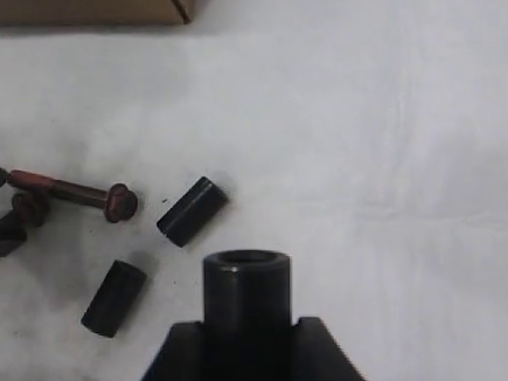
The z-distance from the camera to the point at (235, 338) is 10.5 cm.
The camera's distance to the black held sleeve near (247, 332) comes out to 10.5 cm.
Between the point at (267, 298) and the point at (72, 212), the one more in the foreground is the point at (267, 298).
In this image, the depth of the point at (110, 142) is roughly 29.2 cm.
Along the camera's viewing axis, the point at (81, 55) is 30.5 cm out.
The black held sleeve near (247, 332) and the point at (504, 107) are 20.1 cm apart.
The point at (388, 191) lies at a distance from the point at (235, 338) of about 16.8 cm.
